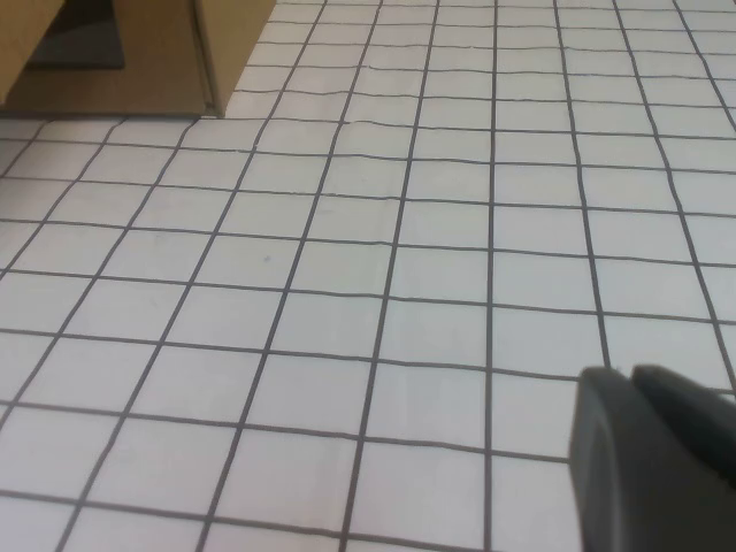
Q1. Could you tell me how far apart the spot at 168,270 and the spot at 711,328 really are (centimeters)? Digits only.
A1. 24.9

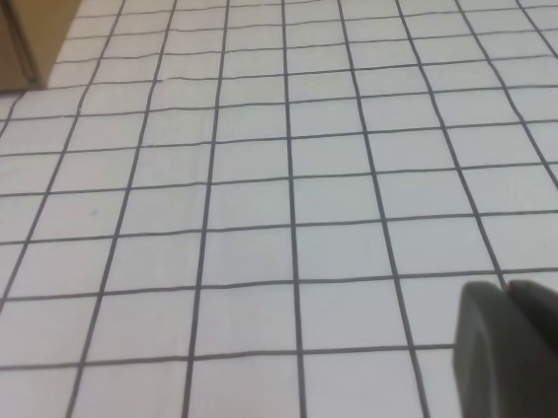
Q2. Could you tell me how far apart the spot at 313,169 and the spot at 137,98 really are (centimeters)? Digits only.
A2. 14.9

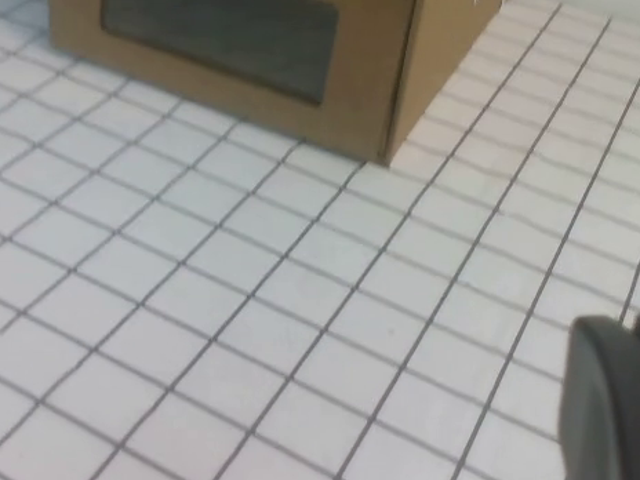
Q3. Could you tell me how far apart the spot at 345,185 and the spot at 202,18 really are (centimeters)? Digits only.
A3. 15.4

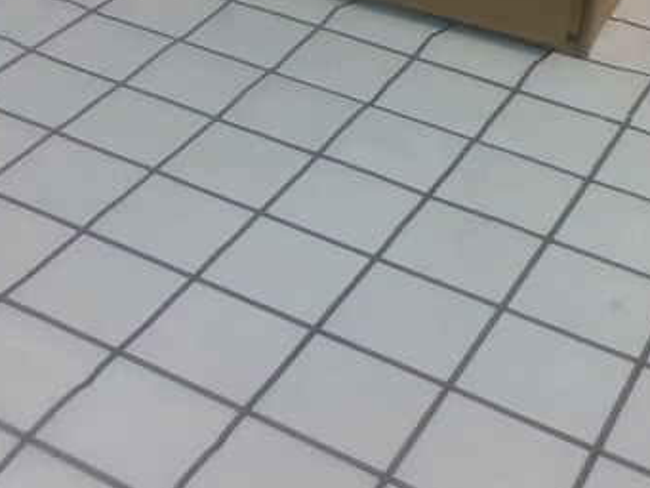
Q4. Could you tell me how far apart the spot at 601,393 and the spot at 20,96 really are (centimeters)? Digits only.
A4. 26.4

